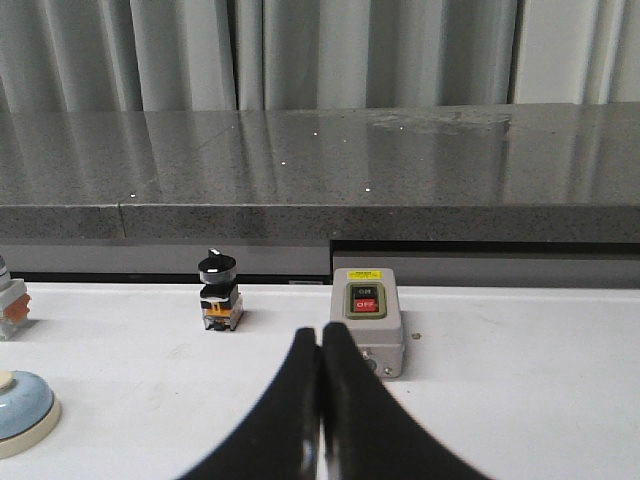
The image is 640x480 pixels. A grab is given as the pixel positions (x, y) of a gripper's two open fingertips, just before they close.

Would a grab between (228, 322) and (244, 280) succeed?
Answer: No

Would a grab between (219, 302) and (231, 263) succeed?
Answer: Yes

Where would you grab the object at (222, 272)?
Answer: [[189, 284], [248, 281]]

